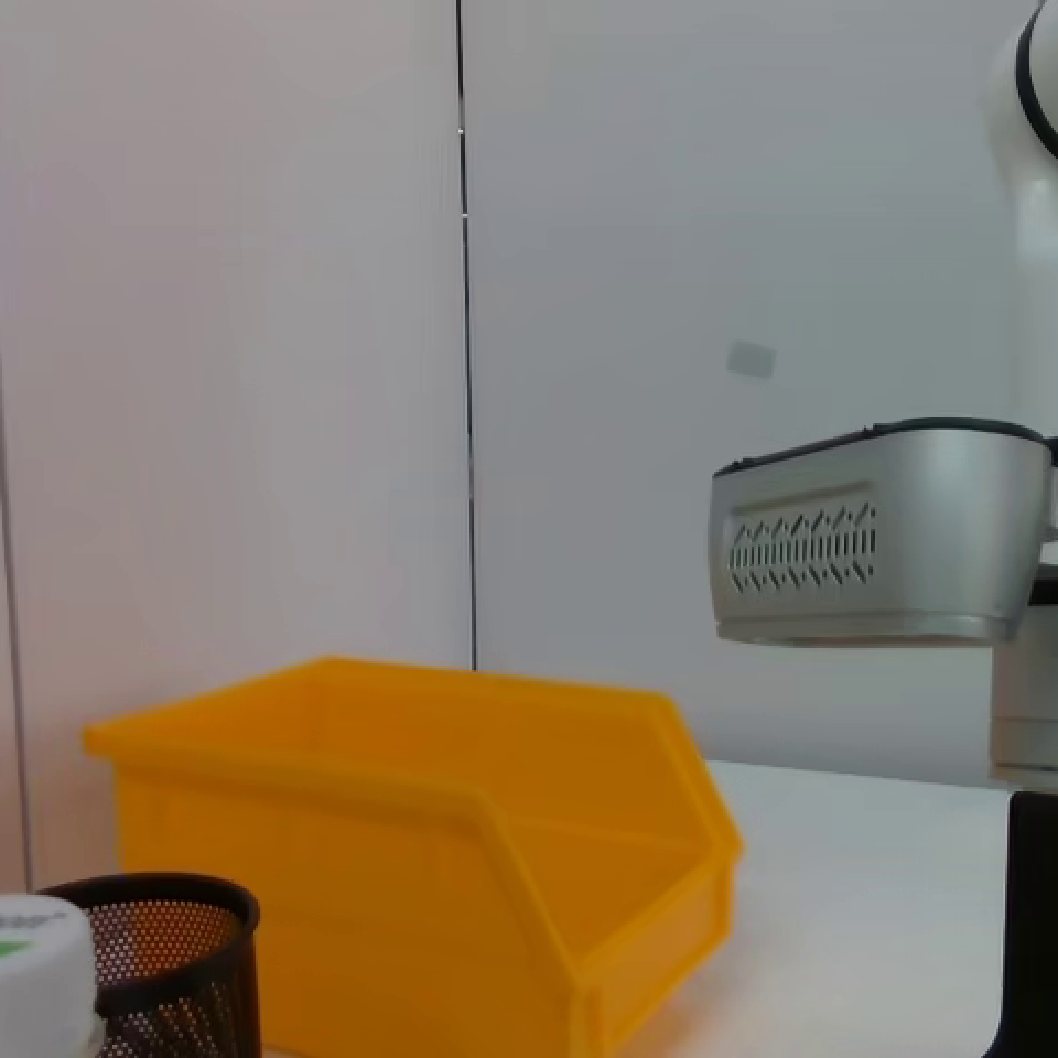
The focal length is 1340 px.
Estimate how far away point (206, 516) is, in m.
0.672
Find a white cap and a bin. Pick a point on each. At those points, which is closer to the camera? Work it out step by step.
White cap: pixel (40, 979), depth ≈ 18.4 cm
Bin: pixel (486, 860), depth ≈ 44.3 cm
Compare the depths: 18.4 < 44.3
Closer to the camera: white cap
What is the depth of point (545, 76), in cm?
89.4
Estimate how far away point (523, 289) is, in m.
0.913
